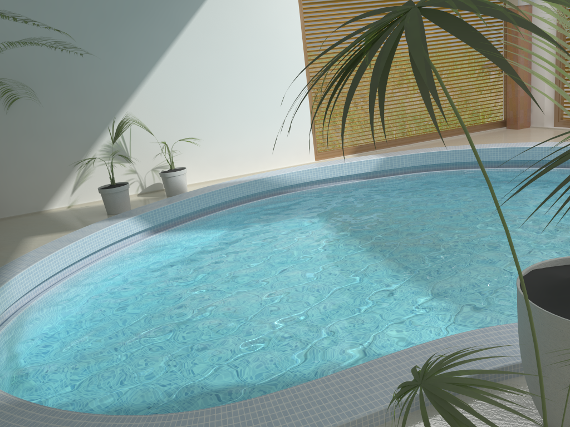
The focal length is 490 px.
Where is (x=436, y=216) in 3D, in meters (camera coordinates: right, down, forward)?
(1.77, 0.04, 5.75)

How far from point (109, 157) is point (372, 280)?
4933 millimetres

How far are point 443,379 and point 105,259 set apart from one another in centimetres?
510

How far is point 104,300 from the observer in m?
4.57

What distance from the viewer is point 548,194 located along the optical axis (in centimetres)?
606

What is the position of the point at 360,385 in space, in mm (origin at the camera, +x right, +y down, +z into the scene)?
(364, 823, 2366)

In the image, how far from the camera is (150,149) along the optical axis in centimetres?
767

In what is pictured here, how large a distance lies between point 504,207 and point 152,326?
4.19 meters

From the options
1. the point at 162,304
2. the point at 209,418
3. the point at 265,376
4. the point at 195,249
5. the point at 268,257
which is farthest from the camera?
the point at 195,249

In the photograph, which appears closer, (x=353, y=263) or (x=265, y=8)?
(x=353, y=263)

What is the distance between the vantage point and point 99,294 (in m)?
4.72

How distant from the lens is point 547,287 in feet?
6.27

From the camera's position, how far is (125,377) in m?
3.29

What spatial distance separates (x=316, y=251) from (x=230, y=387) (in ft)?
7.54

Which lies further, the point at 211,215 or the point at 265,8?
the point at 265,8

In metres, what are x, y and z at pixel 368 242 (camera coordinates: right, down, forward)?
(0.88, 0.30, 5.21)

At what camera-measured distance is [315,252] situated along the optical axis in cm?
510

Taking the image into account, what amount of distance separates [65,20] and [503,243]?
6.37 metres

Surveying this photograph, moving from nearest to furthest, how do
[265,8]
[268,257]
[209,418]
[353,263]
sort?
[209,418]
[353,263]
[268,257]
[265,8]

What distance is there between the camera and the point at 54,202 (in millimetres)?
7419

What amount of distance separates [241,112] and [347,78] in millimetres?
7299

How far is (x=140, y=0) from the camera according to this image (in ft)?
23.5

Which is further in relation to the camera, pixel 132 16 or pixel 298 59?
pixel 298 59
